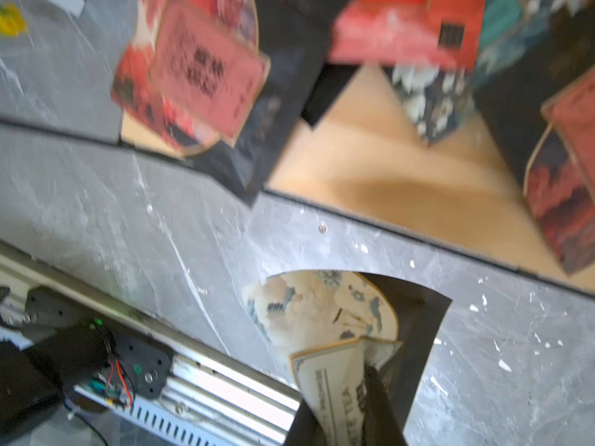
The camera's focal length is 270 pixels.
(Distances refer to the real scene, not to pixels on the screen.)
Say how far the spot at pixel 254,82 is from the spot at pixel 256,76.
0.1 inches.

Estimate how far the spot at pixel 194,54 lies from the spot at pixel 59,333 in the physical scene.
14.5 inches.

Which has more distance from the camera: the spot at pixel 194,54 or the spot at pixel 499,35?
The spot at pixel 194,54.

If I'm looking through this camera, how far away is the spot at pixel 256,76?
4.9 inches.

Which sits in front relative to the camera, the spot at pixel 454,204 or the spot at pixel 59,333?
The spot at pixel 454,204.

What's the distance to the spot at pixel 254,82 from the camera position?
4.9 inches.

Where along the depth axis is the spot at pixel 143,208, counting from the camera?
14.3 inches.

